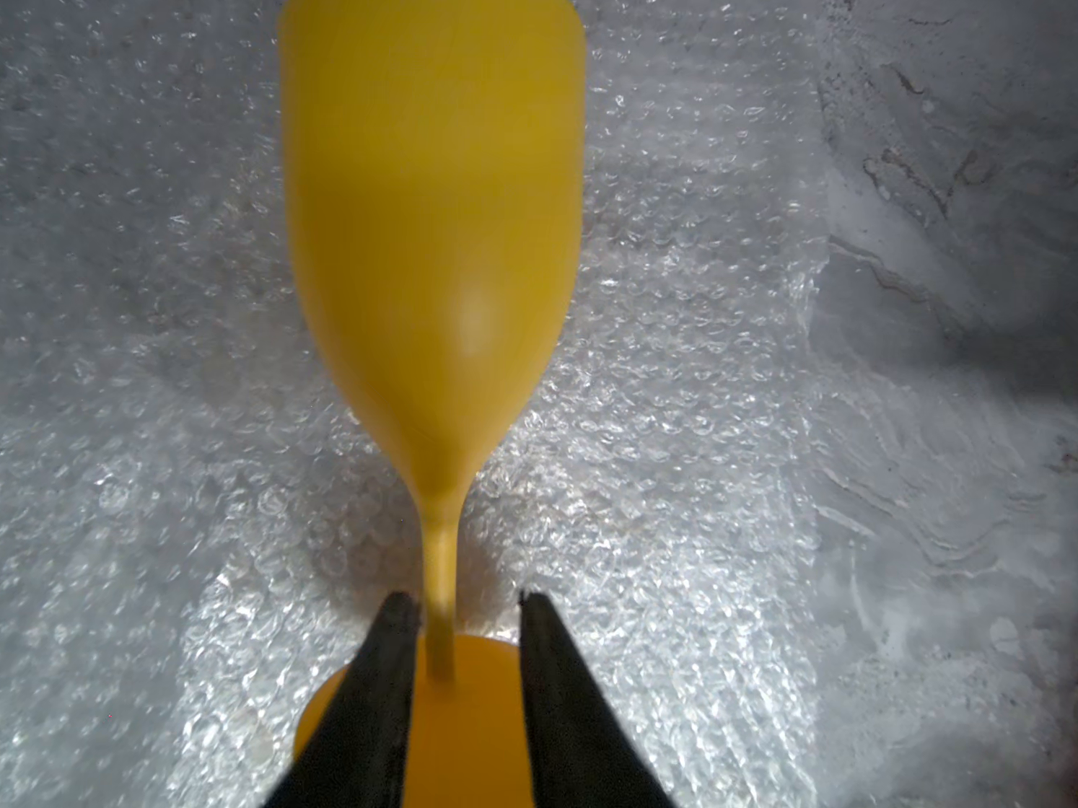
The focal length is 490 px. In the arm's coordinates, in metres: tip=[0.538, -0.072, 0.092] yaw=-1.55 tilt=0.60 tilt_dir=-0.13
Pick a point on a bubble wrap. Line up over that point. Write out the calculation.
Bubble wrap: pixel (103, 535)
Where the gripper would land: (452, 539)
Offset right in the image ≈ -0.115 m
Offset up in the image ≈ 0.004 m
Image right, in the arm's axes = (cos(yaw), sin(yaw)) = (cos(-1.55), sin(-1.55)) = (0.021, -1.000)
Image up, in the arm's axes = (-sin(yaw), cos(yaw)) = (1.000, 0.021)
Move = offset right · image right + offset up · image up = -0.115 · (0.021, -1.000) + 0.004 · (1.000, 0.021) = (0.002, 0.115) m
Goal = tip + move = (0.538, -0.072) + (0.002, 0.115) = (0.540, 0.043) m
Length of the move = √(0.002² + 0.115²) = 0.115 m
Lined up to begin with (within 0.02 m)? 0.115 ≥ 0.02, so no
